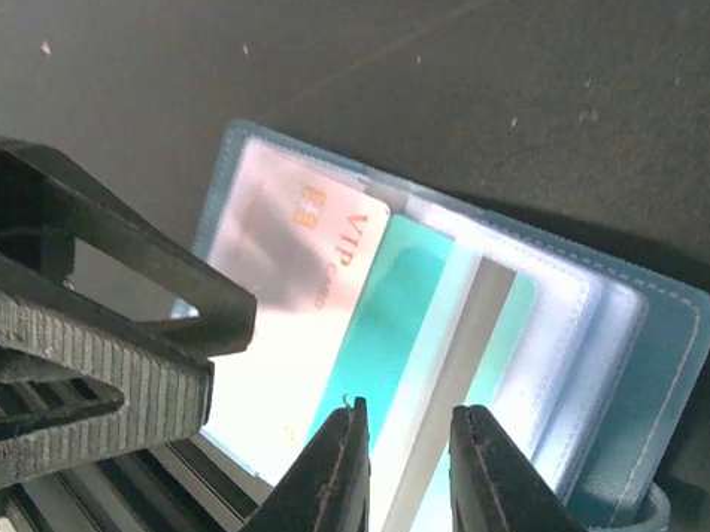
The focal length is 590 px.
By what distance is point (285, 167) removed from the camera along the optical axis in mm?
182

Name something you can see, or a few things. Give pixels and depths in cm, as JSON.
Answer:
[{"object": "teal card", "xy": [399, 309], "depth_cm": 15.3}]

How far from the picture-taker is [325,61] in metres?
0.19

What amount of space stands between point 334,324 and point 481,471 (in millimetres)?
99

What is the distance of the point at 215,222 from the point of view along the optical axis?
0.22 m

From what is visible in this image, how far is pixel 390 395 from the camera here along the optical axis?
15.1 centimetres

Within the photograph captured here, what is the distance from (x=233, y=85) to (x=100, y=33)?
0.11 metres

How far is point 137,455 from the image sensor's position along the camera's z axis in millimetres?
239

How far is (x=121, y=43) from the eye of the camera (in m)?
0.27

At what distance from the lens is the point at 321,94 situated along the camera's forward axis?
0.625 ft

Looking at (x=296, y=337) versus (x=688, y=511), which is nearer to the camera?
(x=688, y=511)

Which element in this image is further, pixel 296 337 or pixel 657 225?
pixel 296 337

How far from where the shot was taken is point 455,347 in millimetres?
139

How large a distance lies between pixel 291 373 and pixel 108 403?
62mm

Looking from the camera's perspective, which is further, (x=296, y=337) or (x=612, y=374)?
(x=296, y=337)

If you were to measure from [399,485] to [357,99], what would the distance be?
0.11 m

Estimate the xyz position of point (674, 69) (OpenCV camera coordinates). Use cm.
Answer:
(7.3, -4.5, 12.6)

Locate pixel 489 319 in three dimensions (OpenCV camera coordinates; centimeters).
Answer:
(3.1, 1.2, 13.4)
